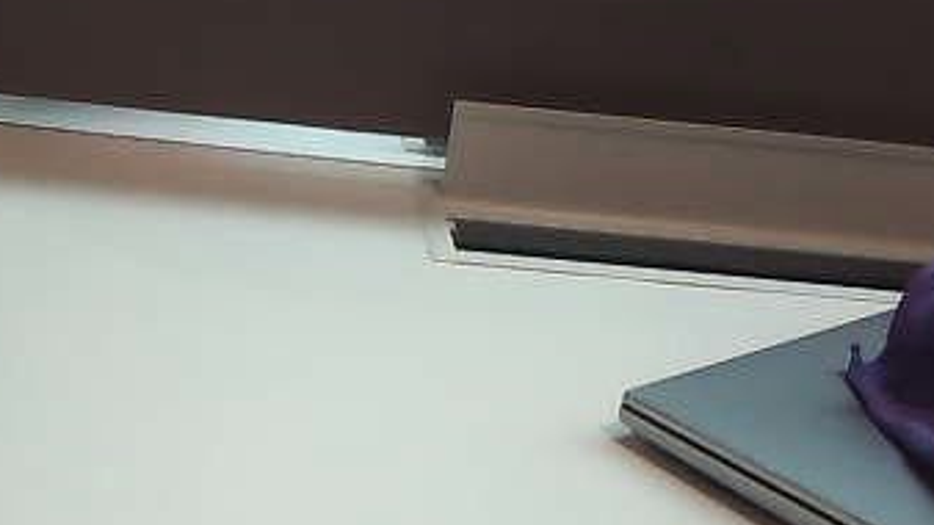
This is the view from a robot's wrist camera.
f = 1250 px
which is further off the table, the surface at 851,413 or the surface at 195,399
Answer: The surface at 851,413
